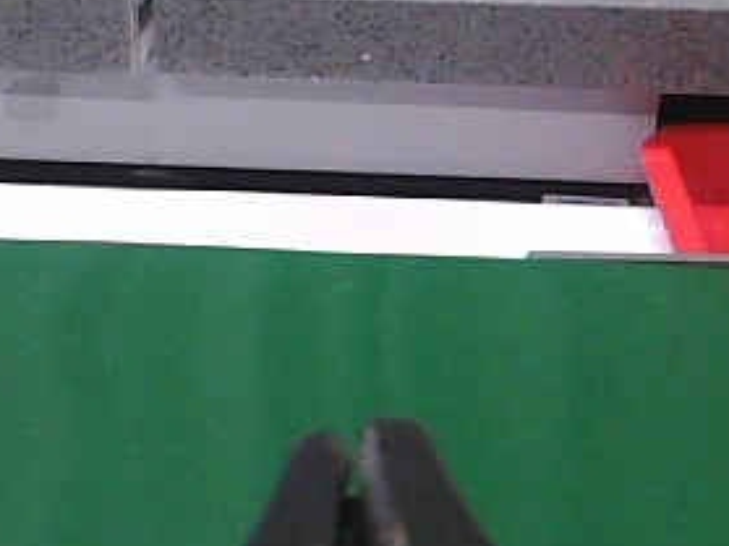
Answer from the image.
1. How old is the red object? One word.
Unknown
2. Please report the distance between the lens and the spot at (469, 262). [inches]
15.1 inches
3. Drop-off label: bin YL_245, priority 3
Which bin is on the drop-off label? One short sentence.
The label says bin YL_245.
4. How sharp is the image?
Somewhat blurry and low-resolution.
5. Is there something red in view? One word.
Yes
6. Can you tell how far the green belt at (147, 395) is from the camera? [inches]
12.8 inches
